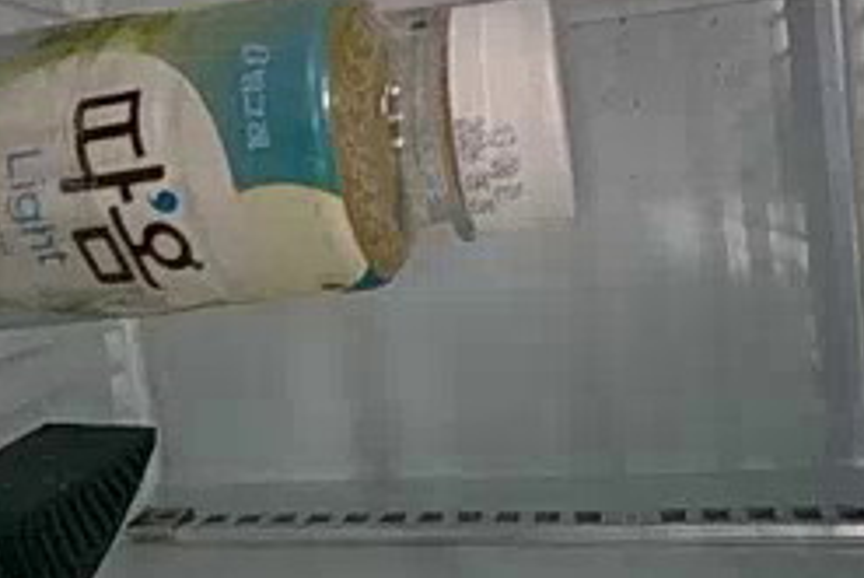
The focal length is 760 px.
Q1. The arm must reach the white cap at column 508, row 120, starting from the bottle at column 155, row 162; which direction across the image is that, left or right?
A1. right

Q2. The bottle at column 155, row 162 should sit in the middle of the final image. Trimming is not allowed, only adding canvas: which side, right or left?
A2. left

